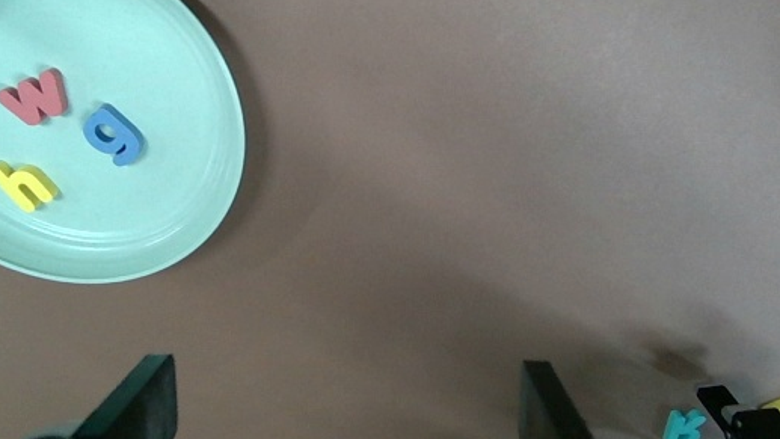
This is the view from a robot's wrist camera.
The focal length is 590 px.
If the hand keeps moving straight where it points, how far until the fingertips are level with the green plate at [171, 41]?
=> About 15.9 cm.
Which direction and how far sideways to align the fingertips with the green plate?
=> 10.5 cm left.
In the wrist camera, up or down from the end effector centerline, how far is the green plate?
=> 11.7 cm up.
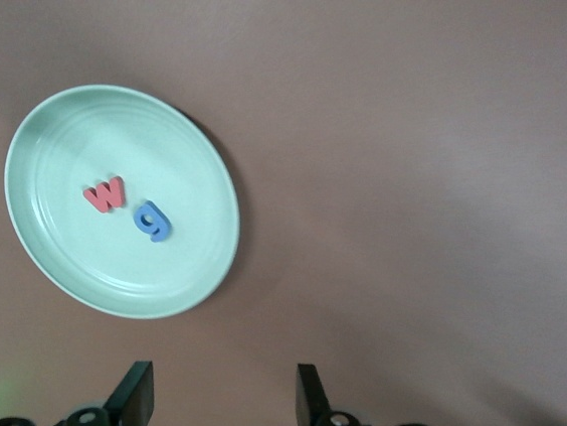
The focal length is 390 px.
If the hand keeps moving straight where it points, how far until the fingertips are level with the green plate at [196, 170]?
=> About 15.9 cm.
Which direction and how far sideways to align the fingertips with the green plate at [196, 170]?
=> 3.2 cm left.
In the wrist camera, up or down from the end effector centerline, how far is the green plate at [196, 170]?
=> 10.9 cm up.
